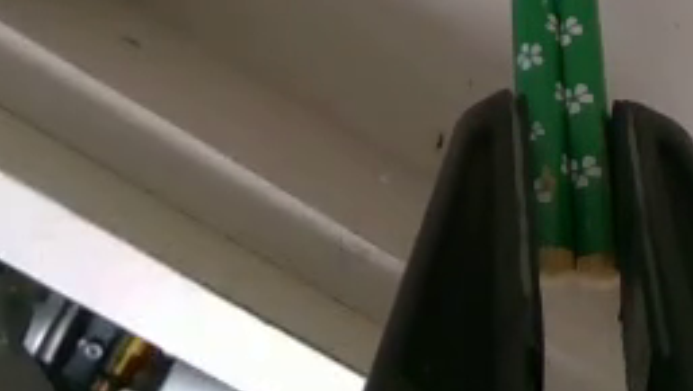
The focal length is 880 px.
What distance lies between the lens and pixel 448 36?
1.169 ft

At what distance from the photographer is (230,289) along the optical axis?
0.205 meters

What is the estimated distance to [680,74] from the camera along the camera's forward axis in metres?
0.350

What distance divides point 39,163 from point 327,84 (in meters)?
0.170

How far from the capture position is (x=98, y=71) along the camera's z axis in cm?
23.9

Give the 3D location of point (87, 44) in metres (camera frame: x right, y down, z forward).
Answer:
(-0.070, -0.042, 0.259)

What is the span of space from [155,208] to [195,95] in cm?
6.6

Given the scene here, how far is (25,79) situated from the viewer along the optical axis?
228 millimetres

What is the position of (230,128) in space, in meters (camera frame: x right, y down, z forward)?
(-0.032, -0.020, 0.263)

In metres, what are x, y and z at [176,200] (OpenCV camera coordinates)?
(-0.041, 0.001, 0.229)

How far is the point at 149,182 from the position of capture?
22.9cm

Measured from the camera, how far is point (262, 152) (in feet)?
0.839

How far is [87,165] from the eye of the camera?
224 millimetres

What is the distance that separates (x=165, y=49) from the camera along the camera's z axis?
31.4 centimetres
